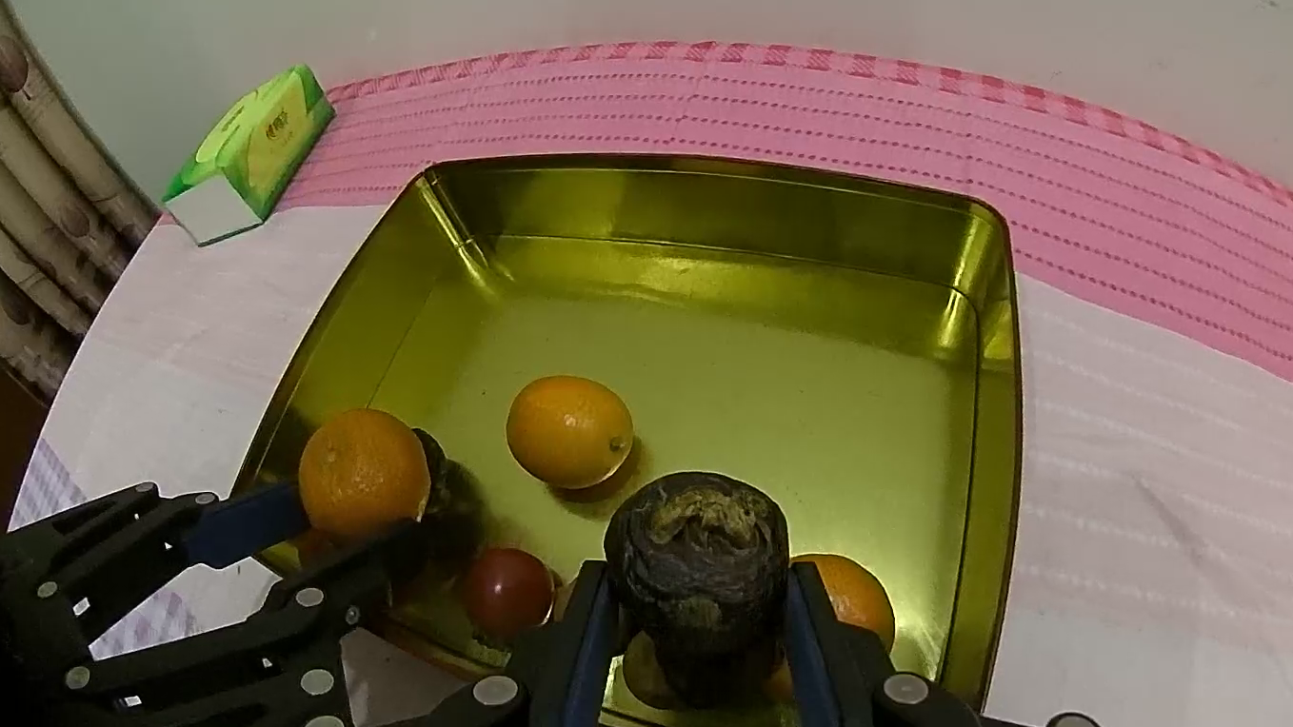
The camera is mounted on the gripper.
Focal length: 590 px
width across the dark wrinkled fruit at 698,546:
35 millimeters
